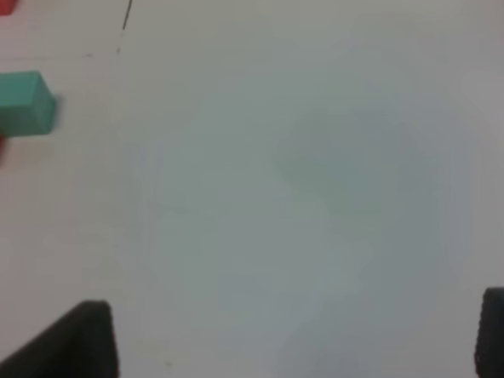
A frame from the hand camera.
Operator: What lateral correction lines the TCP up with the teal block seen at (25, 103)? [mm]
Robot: 201 mm left.
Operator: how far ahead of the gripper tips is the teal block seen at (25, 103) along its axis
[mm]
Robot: 340 mm.
